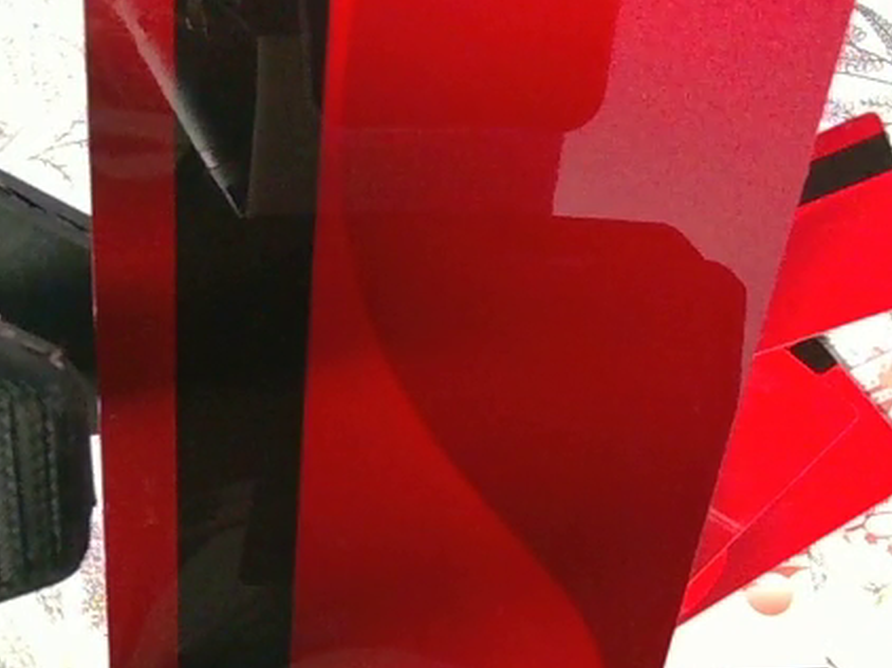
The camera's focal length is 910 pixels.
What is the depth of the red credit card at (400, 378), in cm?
7.5
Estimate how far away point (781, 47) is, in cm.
6.4
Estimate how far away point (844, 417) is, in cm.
24.4
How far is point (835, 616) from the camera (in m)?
0.248
